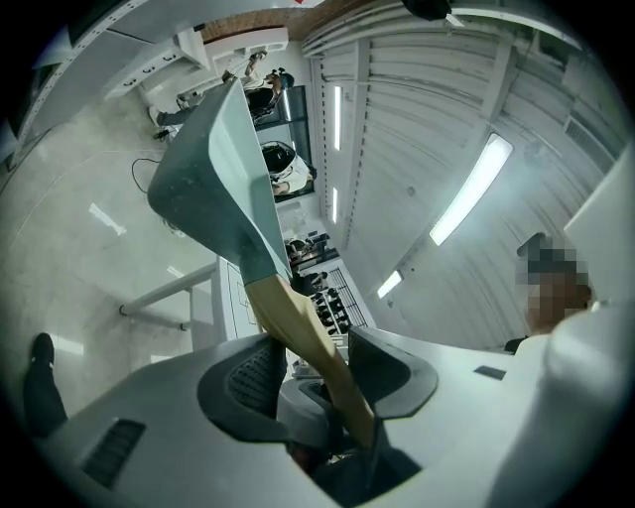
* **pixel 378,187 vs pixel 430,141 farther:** pixel 378,187
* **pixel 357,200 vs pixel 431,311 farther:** pixel 357,200
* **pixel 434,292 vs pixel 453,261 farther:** pixel 434,292
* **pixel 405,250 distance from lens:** 225cm
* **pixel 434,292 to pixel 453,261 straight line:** 72cm
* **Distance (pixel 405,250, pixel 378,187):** 133cm
